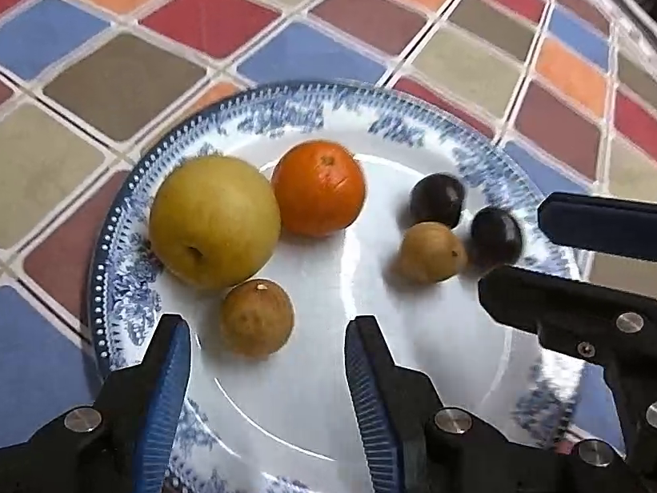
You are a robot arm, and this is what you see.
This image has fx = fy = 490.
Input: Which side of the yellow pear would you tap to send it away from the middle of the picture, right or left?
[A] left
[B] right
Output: B
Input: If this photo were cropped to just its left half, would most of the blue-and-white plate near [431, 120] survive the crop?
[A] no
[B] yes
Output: A
